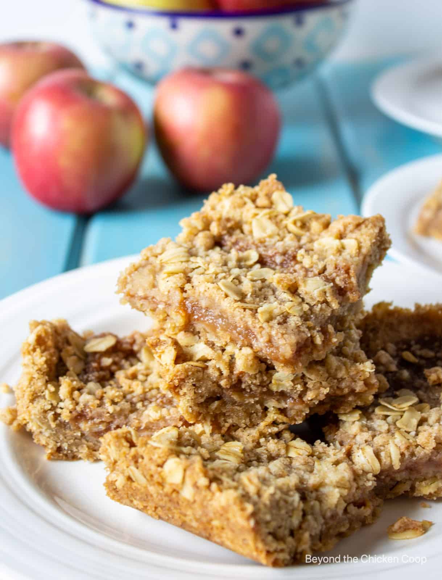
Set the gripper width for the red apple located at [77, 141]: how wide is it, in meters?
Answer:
I'd estimate 0.075 meters.
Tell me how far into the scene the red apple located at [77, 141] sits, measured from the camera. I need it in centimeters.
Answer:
About 56.7 centimeters from the camera.
